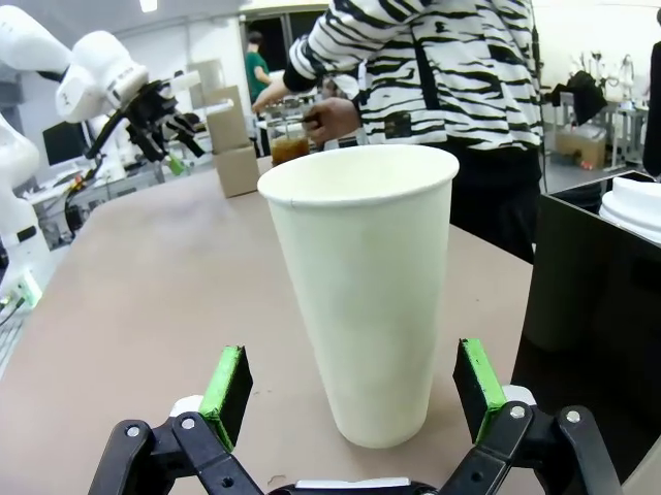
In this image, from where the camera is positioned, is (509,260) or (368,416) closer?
(368,416)

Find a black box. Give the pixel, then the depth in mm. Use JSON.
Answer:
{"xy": [589, 310], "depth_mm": 149}

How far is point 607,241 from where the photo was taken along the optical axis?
0.13 meters

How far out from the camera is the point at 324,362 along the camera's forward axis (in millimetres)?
187

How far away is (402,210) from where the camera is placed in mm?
130

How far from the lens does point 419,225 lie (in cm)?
13.6

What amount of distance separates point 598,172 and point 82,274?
4.56 meters

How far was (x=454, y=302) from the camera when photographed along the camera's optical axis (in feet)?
1.09

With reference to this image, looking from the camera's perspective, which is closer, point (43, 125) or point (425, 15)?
point (425, 15)

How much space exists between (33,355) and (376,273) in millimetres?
421

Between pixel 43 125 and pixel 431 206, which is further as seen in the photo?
pixel 43 125

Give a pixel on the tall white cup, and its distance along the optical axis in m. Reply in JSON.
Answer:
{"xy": [362, 290], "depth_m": 0.147}

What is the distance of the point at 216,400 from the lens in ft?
0.35

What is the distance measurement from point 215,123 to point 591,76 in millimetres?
4381

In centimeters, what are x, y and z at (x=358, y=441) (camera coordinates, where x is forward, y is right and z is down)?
(21.2, 1.7, 11.5)

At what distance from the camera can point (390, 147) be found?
19.2cm

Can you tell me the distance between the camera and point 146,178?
207.4cm

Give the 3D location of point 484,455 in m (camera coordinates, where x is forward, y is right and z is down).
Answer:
(0.079, 0.038, 0.049)

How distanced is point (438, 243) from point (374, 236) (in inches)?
1.26
